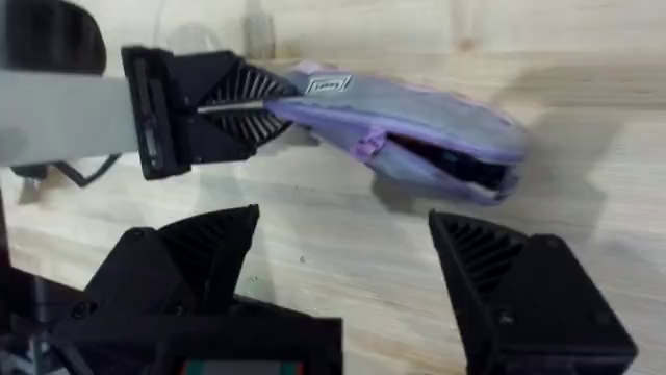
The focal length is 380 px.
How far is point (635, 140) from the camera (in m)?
0.287
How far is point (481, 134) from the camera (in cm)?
25.0
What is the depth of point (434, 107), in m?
0.271
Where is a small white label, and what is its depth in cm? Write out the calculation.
Location: (325, 83)
Edges: (309, 85), (347, 83)
Span in the image = sqrt((347 - 309)^2 + (85 - 83)^2) = 38 px
Actual span: about 3.3 cm
Depth = focal length * actual span / span in the image = 380 * 3.3 / 38 = 33.0 cm
